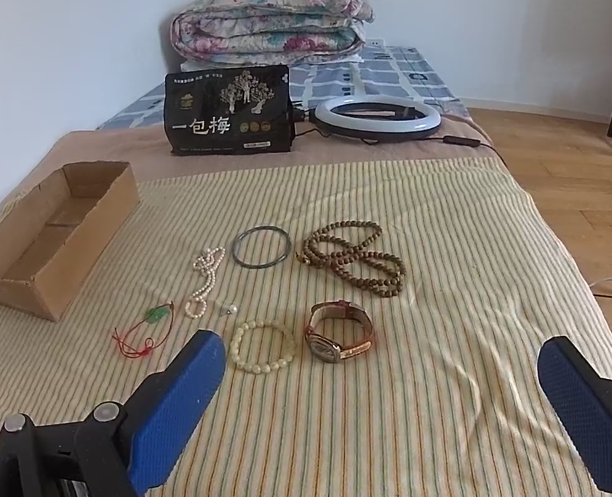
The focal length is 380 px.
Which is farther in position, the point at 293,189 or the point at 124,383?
the point at 293,189

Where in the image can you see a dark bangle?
[261, 246]

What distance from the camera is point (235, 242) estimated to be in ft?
1.461

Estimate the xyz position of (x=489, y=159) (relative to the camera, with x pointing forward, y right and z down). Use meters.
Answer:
(0.560, 0.300, -0.147)

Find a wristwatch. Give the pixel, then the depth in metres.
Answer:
[341, 331], 0.340 metres

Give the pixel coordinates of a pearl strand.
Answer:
(208, 269)

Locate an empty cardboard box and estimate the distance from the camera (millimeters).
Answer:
(58, 226), 498 millimeters

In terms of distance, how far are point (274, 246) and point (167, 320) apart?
15.0 centimetres

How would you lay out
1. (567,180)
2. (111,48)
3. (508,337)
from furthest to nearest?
(567,180) → (111,48) → (508,337)

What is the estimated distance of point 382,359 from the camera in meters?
0.309

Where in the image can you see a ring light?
[378,117]

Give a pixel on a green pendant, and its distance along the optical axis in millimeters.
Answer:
(157, 313), 370 millimeters

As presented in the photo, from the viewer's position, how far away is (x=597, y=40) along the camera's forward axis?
1330mm

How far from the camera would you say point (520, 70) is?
5.115ft

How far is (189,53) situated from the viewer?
4.040 ft

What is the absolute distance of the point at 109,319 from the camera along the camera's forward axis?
0.366 meters

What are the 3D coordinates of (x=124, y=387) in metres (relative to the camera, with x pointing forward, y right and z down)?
(0.302, -0.171, 0.126)

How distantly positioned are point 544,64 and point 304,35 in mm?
1290

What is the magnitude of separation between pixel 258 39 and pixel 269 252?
1.095 metres

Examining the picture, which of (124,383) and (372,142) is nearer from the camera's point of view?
(124,383)

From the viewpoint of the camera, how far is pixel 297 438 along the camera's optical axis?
26.2 cm

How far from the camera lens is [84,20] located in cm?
76.5

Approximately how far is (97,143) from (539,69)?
1976mm
